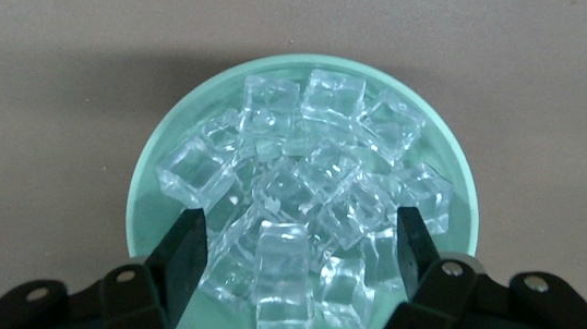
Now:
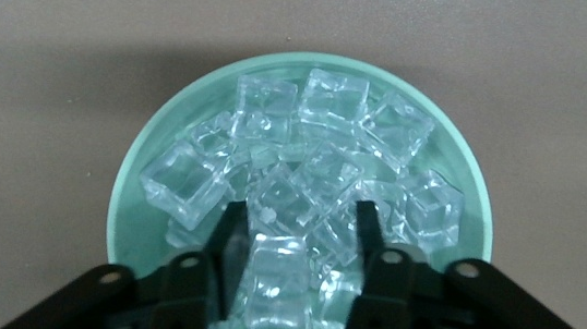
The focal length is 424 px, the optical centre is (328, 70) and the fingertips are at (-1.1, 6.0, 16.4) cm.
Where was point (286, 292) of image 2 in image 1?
[289, 272]
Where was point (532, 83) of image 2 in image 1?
[519, 82]
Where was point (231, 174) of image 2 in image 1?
[238, 167]
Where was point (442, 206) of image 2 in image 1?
[433, 195]
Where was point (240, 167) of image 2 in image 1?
[246, 160]
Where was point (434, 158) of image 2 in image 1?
[426, 152]
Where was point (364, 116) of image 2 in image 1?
[361, 112]
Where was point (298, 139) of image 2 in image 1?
[300, 135]
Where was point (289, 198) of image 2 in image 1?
[292, 189]
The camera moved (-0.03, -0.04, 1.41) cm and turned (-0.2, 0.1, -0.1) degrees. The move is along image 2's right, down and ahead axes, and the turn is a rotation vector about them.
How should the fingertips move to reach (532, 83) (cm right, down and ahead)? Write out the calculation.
Match in image 1: (519, 82)
Lens distortion: small
Without the rotation = (519, 82) rotated by (0.2, -0.1, 0.1) degrees = (518, 81)
Parallax in x = 518 - 532 = -14 px
Pixels from centre = 518 - 328 = 190 px
Depth = (focal length * move right - pixels from centre * move ahead) / parallax = (424 * (-0.03) - 190 * 1.41) / (-14) = (-12.72 - 267.9) / (-14) = -280.62 / (-14) = 20.0 cm
Right of the camera = (x - centre x) * depth / focal length = (532 - 328) * 20.0 / 424 = 9.6 cm
Down from the camera = (y - centre y) * depth / focal length = (83 - 70) * 20.0 / 424 = 0.6 cm
Offset = (right, down, depth) - fingertips = (9.6, 0.6, 20.0) - (-1.1, 6.0, 16.4) = (10.7, -5.4, 3.6) cm
Between the fingers? no
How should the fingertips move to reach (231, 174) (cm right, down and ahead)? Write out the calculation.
Match in image 1: (238, 167)
Lens distortion: small
Without the rotation = (238, 167) rotated by (0.2, -0.1, 0.1) degrees = (237, 165)
Parallax in y = 165 - 174 = -9 px, too small to triangulate
Depth by eye: about 17.5 cm
Right of the camera = (x - centre x) * depth / focal length = (231 - 328) * 17.5 / 424 = -4.0 cm
Down from the camera = (y - centre y) * depth / focal length = (174 - 70) * 17.5 / 424 = 4.3 cm
Offset = (right, down, depth) - fingertips = (-4.0, 4.3, 17.5) - (-1.1, 6.0, 16.4) = (-2.9, -1.7, 1.1) cm
Between the fingers? maybe
